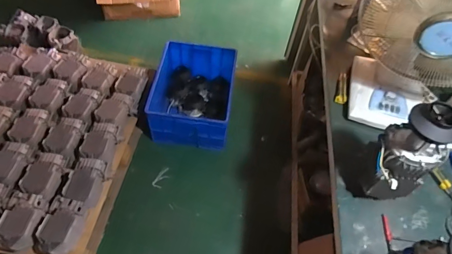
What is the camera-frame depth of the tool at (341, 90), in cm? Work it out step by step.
Edge pixels: (345, 72), (339, 104)
True size across the view ≈ 11.3 cm
Size in the image = sqrt((345 - 339)^2 + (104 - 72)^2) = 33 px
Focal length ≈ 330 px
Depth = focal length * true size / size in the image = 330 * 11.3 / 33 = 113.0 cm
